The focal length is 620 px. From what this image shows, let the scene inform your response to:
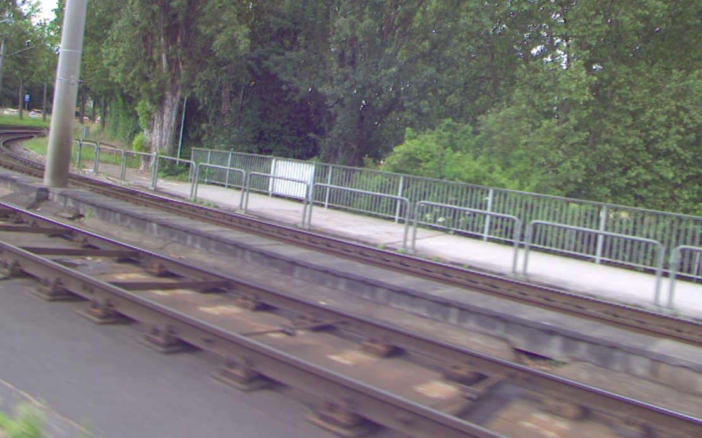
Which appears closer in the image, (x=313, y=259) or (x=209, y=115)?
(x=313, y=259)

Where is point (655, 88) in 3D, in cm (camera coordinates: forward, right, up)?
(2646, 1318, 545)

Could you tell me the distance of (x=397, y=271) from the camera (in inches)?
315

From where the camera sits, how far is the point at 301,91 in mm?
24051

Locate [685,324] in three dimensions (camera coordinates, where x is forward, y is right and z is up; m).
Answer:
(7.33, 3.92, -1.18)

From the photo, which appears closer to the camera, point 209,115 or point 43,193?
point 43,193

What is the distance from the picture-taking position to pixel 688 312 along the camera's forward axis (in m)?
8.90

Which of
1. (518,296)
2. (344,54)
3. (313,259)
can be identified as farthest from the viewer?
(344,54)

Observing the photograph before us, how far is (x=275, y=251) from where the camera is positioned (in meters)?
7.42

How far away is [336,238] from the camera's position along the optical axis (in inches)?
416

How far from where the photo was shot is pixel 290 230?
1137cm

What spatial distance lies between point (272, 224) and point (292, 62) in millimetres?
16555

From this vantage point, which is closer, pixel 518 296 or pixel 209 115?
pixel 518 296

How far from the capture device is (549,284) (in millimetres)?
9902

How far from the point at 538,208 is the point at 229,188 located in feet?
34.5

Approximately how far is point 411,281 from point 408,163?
10514mm

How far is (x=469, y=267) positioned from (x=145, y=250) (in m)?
5.31

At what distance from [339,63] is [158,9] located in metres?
8.15

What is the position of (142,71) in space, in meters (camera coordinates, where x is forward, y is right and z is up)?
(25.28, -8.51, 5.83)

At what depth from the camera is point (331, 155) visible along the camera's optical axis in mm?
27147

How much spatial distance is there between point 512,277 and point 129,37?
730 inches

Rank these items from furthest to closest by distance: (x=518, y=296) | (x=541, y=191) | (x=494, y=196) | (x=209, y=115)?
(x=209, y=115) → (x=541, y=191) → (x=494, y=196) → (x=518, y=296)

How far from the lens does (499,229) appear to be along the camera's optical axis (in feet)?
55.0
